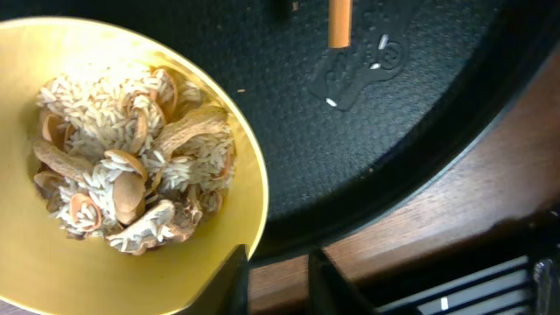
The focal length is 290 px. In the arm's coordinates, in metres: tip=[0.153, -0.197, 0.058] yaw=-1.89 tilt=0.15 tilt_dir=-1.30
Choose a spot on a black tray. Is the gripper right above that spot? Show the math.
Black tray: pixel (354, 153)
Spot straight below the gripper: (263, 173)
Error right in the image ≈ 0.052 m
Error up in the image ≈ 0.010 m
Image right, in the arm's axes = (cos(yaw), sin(yaw)) = (cos(-1.89), sin(-1.89)) = (-0.314, -0.949)
Image up, in the arm's axes = (-sin(yaw), cos(yaw)) = (0.949, -0.314)
Move = error right × image right + error up × image up = 0.052 × (-0.314, -0.949) + 0.010 × (0.949, -0.314) = (-0.007, -0.052) m
Goal = tip + move = (0.153, -0.197) + (-0.007, -0.052) = (0.146, -0.249) m
Distance to move = √((-0.007)² + (-0.052)²) = 0.052 m
Lined up (within 0.02 m)? 0.052 ≥ 0.02, so no
